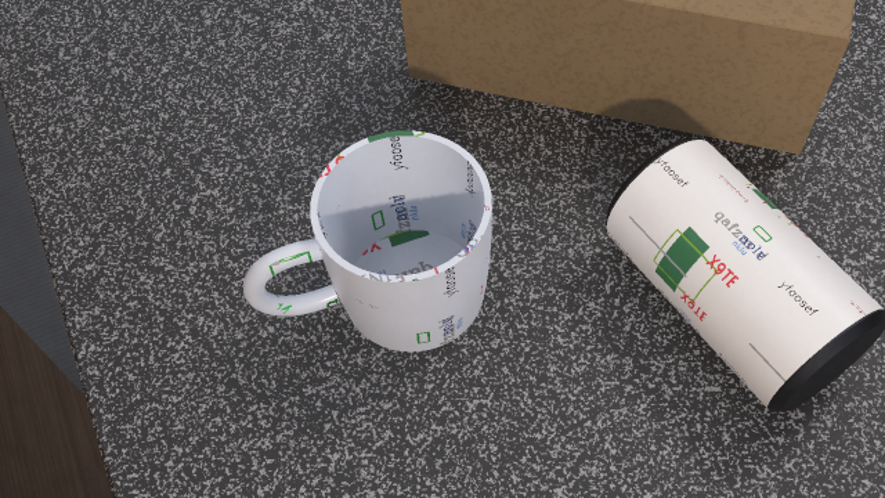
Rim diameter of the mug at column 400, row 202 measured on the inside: 7.5 cm
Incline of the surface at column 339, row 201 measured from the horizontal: 88 degrees
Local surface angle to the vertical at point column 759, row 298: 58 degrees
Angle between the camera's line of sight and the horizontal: 59 degrees
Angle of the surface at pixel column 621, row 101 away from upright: 0 degrees
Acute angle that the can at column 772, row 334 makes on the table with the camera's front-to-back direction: 29 degrees
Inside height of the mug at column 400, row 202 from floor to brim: 7.5 cm
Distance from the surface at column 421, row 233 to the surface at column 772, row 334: 18.7 cm
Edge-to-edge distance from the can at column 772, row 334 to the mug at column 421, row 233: 5.8 cm
